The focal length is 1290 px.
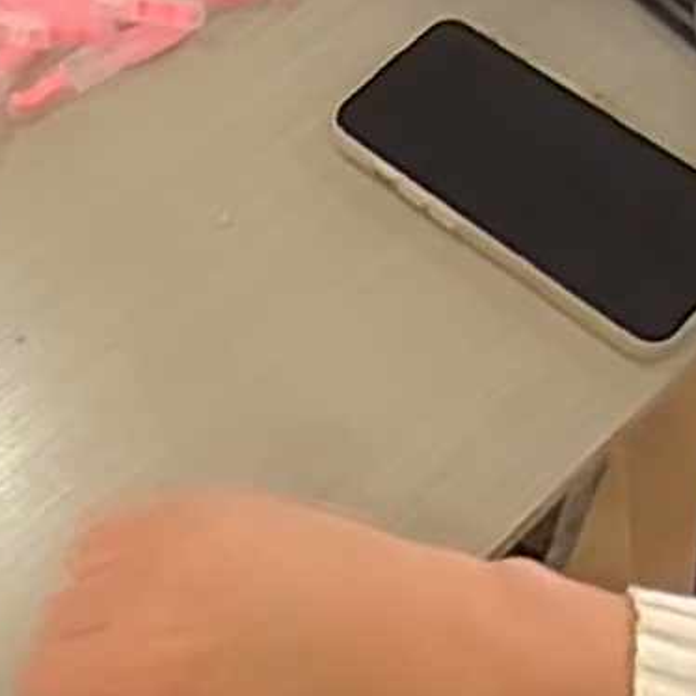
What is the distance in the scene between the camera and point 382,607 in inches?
13.18

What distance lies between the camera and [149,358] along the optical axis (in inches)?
16.78

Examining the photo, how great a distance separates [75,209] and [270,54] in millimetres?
95

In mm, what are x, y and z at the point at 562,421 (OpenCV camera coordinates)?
(69, 23, 417)

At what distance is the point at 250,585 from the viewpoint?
327 mm

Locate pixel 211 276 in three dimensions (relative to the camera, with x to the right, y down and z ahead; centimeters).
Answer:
(-4.7, -2.5, 44.0)

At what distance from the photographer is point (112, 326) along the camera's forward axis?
0.433 meters

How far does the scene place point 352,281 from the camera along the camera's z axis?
1.434ft

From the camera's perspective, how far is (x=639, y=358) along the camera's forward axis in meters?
0.419

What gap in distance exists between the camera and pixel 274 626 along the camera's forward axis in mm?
326

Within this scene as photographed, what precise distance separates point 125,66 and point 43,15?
0.121 ft

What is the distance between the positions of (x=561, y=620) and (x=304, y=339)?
13.4cm

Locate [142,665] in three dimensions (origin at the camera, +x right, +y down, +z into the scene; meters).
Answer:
(-0.052, 0.079, 0.326)

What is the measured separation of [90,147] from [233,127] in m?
0.053

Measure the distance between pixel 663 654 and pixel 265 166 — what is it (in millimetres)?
217

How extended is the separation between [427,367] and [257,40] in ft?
0.492

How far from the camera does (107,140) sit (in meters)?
0.469

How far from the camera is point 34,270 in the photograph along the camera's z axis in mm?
443
